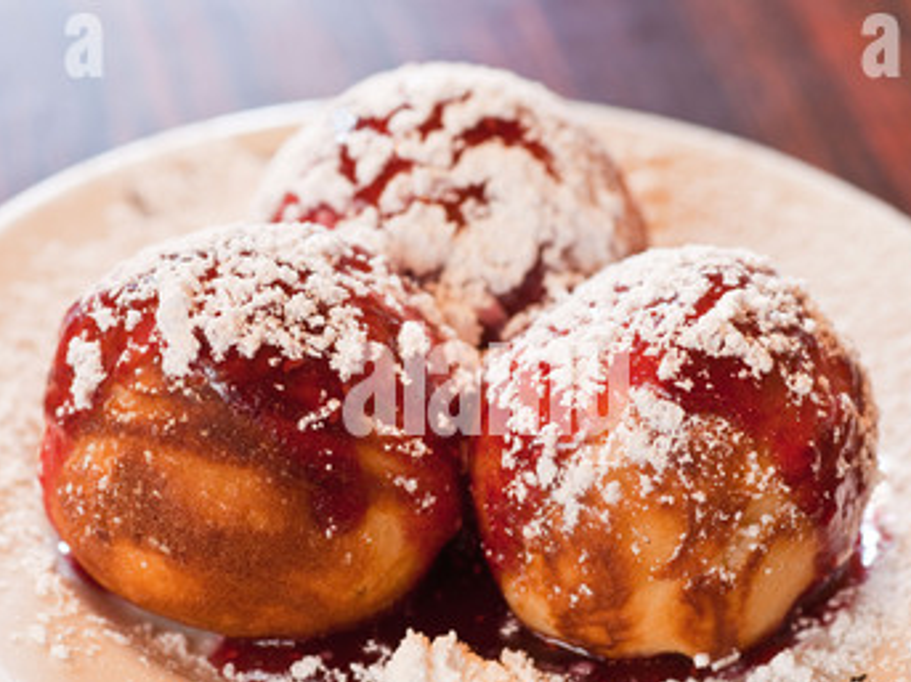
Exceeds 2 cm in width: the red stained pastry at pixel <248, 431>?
yes

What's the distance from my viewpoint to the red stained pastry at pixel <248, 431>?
roughly 27.2 cm

